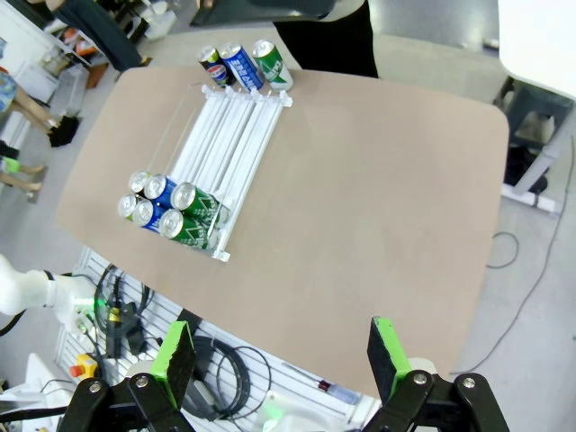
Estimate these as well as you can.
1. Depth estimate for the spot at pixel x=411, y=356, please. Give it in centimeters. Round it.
49 centimeters
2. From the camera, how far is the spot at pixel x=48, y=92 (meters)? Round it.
2.89 meters
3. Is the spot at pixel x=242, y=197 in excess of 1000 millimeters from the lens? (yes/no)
No
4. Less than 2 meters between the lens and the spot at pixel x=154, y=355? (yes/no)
Yes
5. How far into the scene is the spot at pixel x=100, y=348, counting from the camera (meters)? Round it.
0.85 meters
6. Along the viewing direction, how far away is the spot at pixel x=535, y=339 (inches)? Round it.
44 inches
